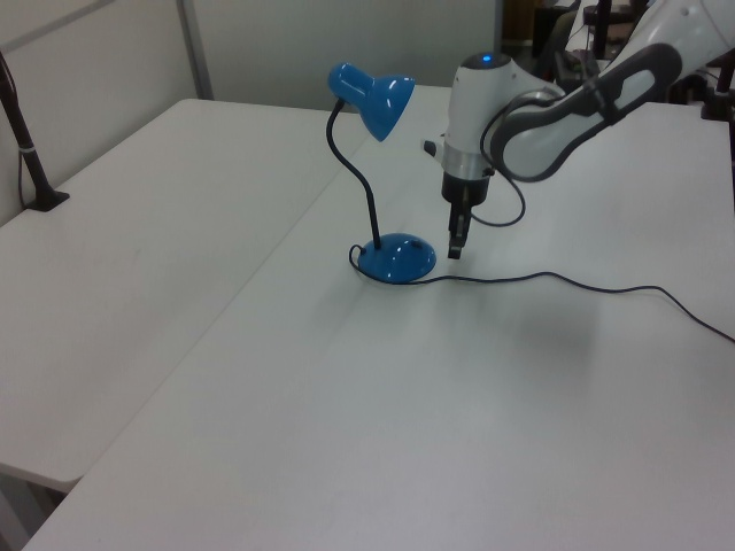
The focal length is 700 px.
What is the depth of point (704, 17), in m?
0.837
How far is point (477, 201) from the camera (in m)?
1.113
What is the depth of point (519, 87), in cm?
99.4
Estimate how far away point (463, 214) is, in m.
1.123
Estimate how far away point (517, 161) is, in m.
0.938
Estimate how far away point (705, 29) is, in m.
0.842
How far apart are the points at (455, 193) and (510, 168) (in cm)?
16.5
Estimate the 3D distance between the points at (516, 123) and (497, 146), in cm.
4.1
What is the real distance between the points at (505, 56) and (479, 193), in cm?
21.3
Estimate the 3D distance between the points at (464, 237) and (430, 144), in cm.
15.8
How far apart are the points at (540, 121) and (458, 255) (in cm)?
34.9
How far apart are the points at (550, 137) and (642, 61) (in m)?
0.139
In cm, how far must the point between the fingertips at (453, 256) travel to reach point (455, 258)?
1.5
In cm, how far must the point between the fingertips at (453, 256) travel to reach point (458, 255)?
1.5
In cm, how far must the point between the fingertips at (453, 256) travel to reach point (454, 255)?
1.7
